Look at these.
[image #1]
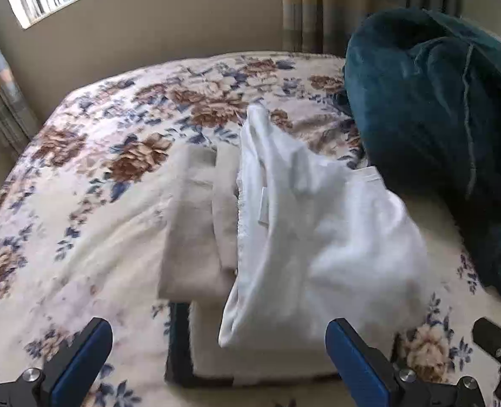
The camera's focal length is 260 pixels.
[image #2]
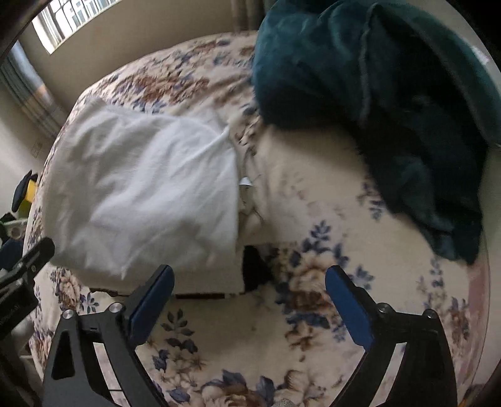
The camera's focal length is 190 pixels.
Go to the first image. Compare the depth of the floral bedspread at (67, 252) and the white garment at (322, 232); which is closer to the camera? the white garment
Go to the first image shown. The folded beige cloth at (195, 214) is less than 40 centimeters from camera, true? yes
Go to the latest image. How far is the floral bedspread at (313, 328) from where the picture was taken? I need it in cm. ~29.9 centimeters
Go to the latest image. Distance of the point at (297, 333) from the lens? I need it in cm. ~29.9 centimeters
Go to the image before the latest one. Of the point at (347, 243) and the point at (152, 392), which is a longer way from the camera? the point at (152, 392)
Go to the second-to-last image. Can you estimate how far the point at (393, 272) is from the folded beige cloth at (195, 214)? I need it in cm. ~16.9 centimeters
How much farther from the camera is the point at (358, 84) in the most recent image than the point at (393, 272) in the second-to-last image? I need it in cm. 7.4 centimeters
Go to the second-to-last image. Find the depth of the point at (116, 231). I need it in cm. ~43.5 centimeters
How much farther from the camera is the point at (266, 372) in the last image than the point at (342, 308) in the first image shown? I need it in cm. 9.7 centimeters
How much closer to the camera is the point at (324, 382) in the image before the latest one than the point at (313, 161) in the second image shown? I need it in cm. 13.7 centimeters
